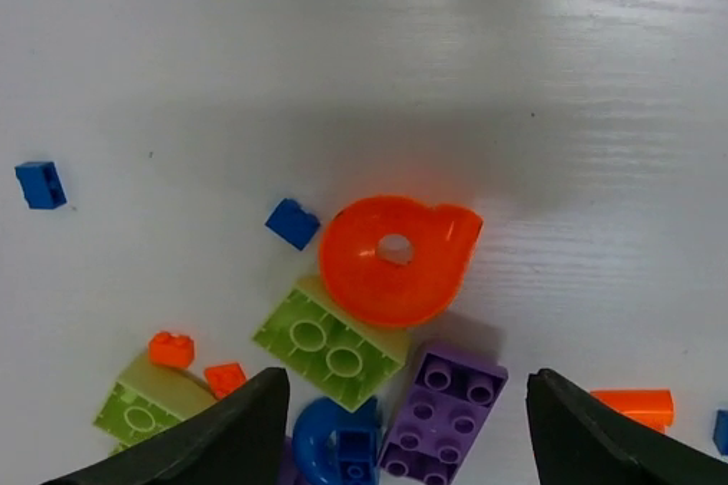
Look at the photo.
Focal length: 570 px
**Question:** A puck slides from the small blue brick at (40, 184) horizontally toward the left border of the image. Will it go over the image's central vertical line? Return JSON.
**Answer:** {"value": "no"}

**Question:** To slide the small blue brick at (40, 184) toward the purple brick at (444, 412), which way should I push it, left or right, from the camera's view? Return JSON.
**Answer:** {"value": "right"}

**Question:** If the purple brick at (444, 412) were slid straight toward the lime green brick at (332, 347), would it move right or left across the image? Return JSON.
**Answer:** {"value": "left"}

